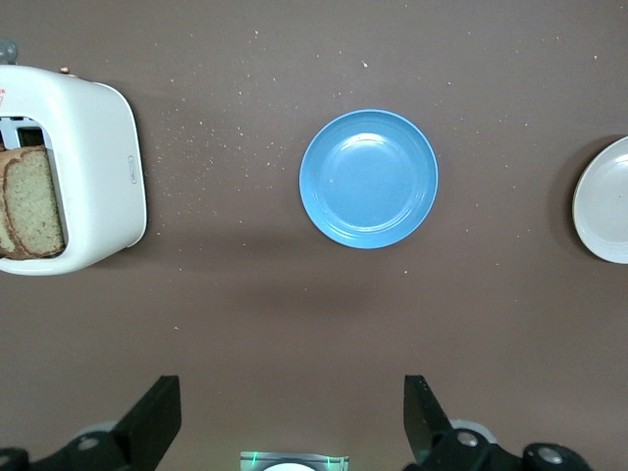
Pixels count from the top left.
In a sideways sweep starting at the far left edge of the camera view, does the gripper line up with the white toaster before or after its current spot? before
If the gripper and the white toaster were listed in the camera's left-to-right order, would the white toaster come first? yes
